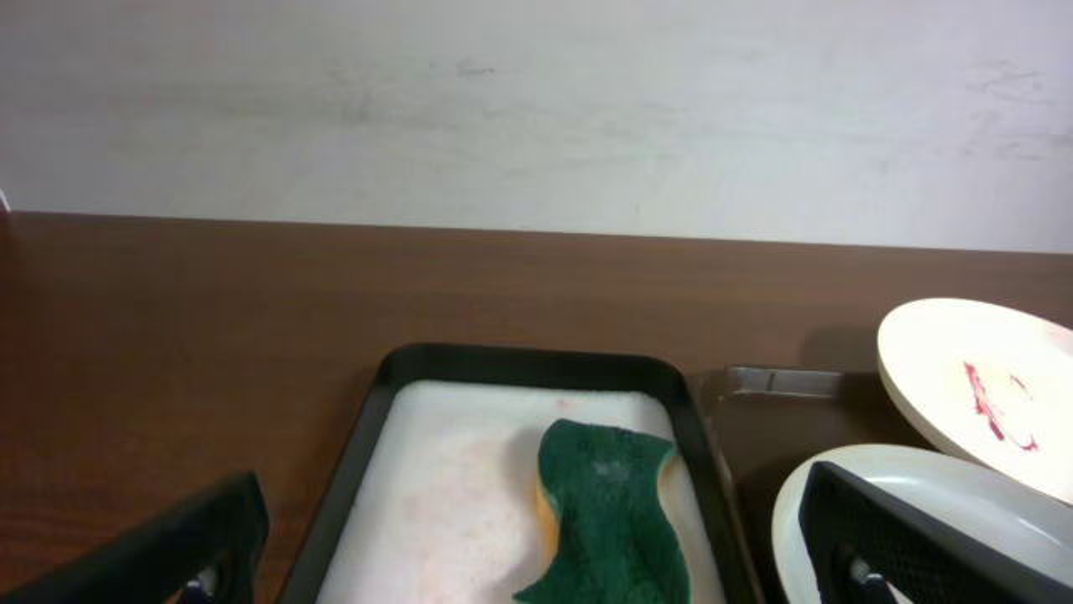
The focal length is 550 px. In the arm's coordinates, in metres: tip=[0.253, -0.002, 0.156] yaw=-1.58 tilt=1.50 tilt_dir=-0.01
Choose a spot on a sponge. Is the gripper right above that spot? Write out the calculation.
Sponge: at (612, 502)
Going straight down, the gripper lands: below the image
Offset right in the image: about 0.046 m
Offset up in the image: about 0.115 m
Image right, in the arm's axes = (cos(yaw), sin(yaw)) = (cos(-1.58), sin(-1.58)) = (-0.009, -1.000)
Image up, in the arm's axes = (-sin(yaw), cos(yaw)) = (1.000, -0.009)
Move = offset right * image right + offset up * image up = 0.046 * (-0.009, -1.000) + 0.115 * (1.000, -0.009) = (0.115, -0.047) m
Goal = tip + move = (0.253, -0.002) + (0.115, -0.047) = (0.368, -0.049) m
Length of the move = sqrt(0.115^2 + (-0.047)^2) = 0.124 m
Lined up (within 0.02 m)? 0.124 >= 0.02, so no
